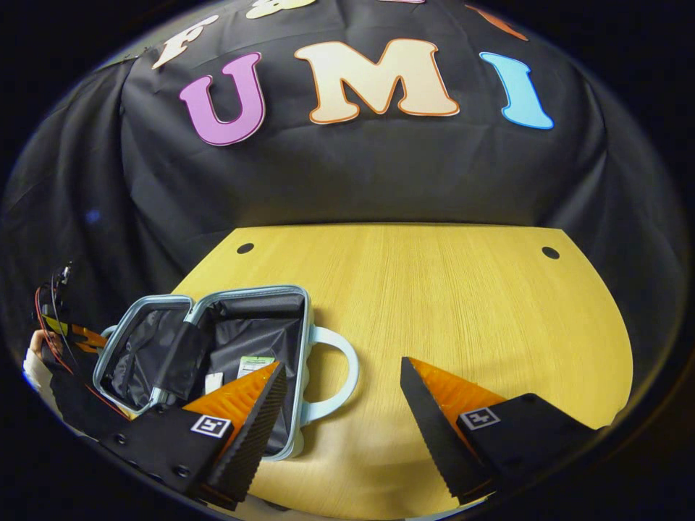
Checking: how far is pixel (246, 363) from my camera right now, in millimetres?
323 mm.
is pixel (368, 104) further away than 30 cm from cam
Yes
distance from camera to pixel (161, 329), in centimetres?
It's roughly 33.4 cm from the lens.
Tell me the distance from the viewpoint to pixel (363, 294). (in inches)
Maybe 17.6 in.
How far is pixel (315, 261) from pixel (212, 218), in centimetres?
roughly 45.1 cm
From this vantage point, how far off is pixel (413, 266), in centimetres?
I'd estimate 49.3 cm.
